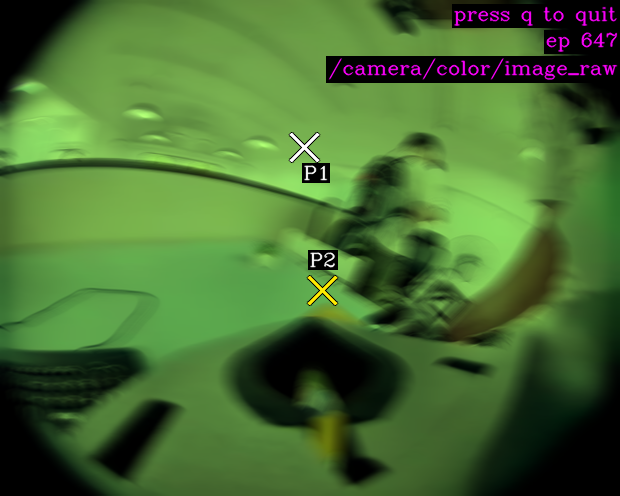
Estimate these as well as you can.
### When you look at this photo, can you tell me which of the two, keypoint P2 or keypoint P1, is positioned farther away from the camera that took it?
Probably keypoint P1.

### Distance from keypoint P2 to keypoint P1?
Around 5151 mm, point to point.

